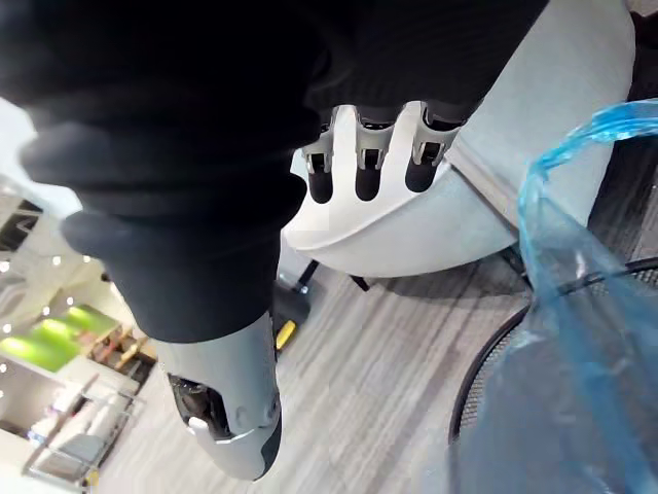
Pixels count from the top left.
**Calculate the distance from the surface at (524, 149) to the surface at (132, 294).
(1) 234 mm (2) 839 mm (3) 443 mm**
3

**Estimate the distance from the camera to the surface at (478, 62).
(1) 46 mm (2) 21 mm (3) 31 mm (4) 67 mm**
4

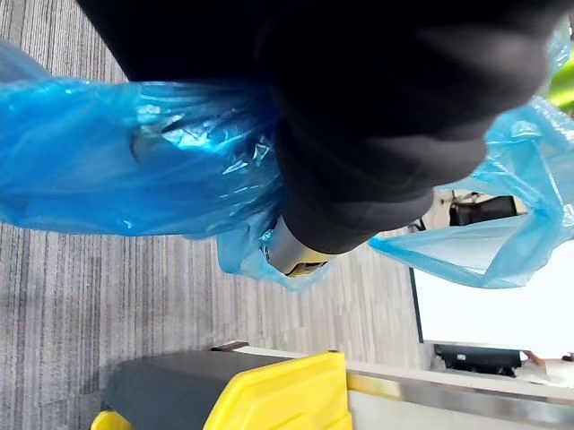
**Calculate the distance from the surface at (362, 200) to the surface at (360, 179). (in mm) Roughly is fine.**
8 mm.

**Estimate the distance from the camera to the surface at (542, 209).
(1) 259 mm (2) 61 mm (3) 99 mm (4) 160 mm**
3

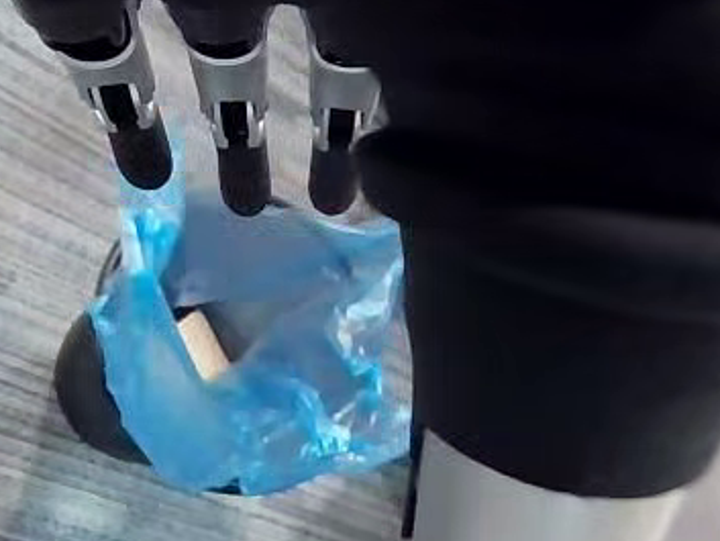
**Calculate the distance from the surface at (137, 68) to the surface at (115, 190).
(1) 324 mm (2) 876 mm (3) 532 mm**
3

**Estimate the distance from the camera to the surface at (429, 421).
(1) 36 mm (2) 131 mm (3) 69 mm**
3

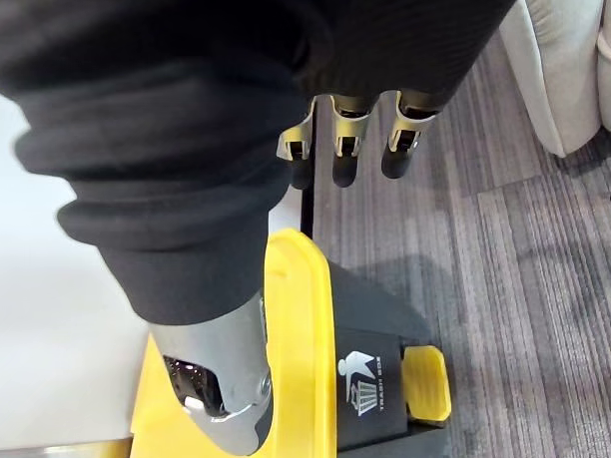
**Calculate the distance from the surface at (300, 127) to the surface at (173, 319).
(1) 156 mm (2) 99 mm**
2

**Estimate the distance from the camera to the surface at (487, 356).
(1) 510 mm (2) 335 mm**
1

